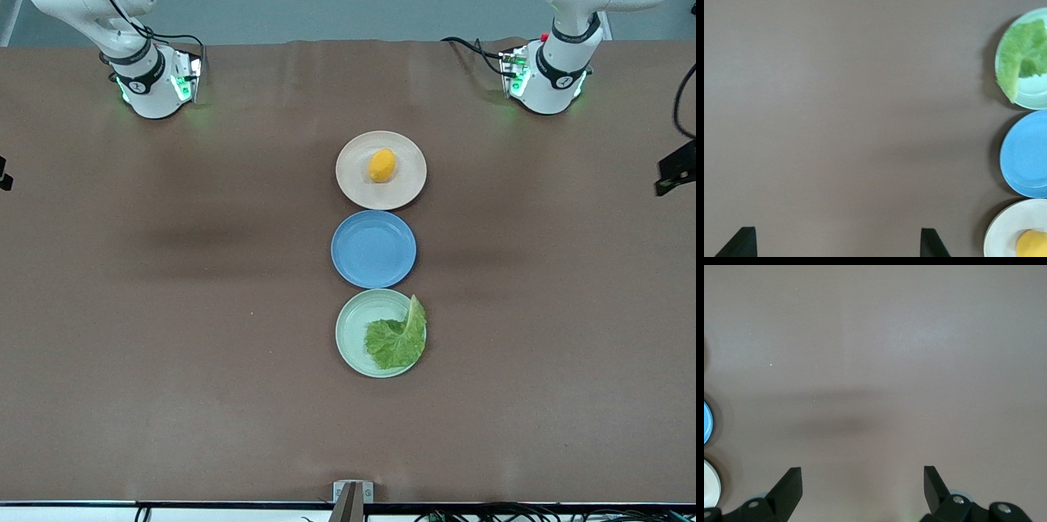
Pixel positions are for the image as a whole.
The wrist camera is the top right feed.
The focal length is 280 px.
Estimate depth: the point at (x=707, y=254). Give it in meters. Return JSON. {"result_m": 0.601}
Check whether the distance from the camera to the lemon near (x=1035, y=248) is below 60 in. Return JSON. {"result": true}
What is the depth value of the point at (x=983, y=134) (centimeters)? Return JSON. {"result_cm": 62.4}
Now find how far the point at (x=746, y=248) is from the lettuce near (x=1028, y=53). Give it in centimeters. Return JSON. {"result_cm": 61.1}
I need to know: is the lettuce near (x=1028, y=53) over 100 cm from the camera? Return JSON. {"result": false}
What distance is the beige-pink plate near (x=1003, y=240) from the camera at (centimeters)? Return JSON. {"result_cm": 65.3}
